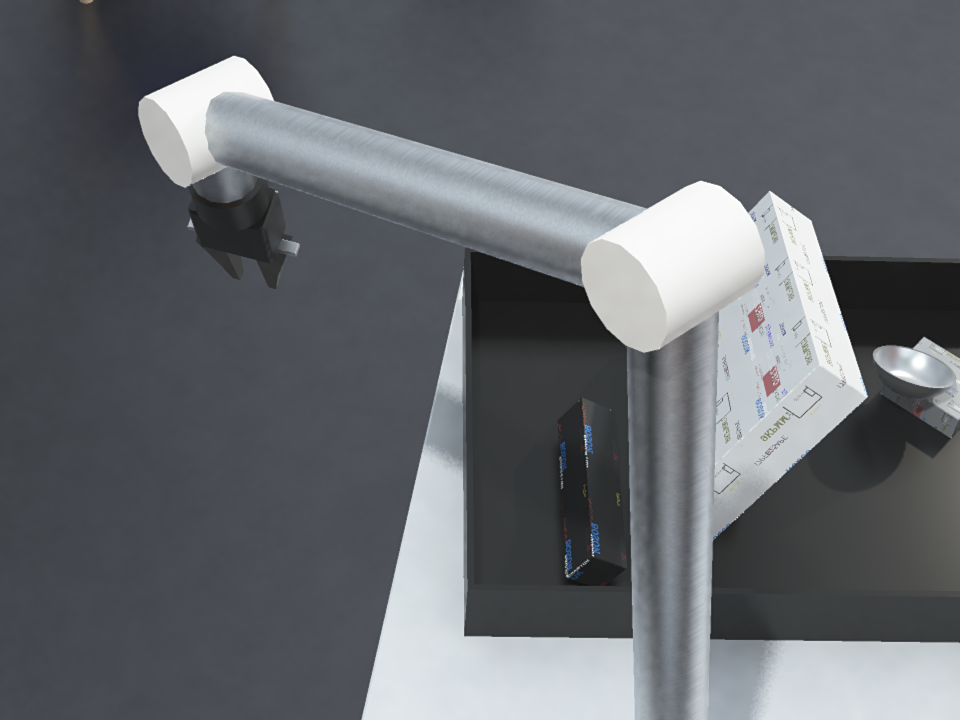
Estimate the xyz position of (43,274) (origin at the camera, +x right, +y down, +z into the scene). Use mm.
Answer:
(-727, -142, 2735)

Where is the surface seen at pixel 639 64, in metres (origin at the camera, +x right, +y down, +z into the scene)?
(0.307, -0.568, 3.155)

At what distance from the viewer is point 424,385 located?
261.6 centimetres

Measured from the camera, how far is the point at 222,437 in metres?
2.531

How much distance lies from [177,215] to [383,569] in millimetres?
810

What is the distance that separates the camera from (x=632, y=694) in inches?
55.32

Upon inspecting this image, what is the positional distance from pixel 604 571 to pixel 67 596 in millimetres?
1141

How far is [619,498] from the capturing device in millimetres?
1490

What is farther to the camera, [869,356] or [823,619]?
[869,356]

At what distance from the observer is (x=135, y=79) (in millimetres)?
3063

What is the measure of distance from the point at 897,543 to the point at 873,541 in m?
0.022

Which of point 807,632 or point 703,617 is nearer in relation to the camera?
point 703,617

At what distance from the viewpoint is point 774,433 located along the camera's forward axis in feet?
4.414

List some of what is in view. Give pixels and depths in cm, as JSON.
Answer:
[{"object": "bowl", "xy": [912, 372], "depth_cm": 160.7}]

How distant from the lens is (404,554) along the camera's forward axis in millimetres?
1487

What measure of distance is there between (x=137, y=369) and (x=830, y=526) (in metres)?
1.400

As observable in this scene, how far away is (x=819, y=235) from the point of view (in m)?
2.875

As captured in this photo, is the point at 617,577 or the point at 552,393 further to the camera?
the point at 552,393
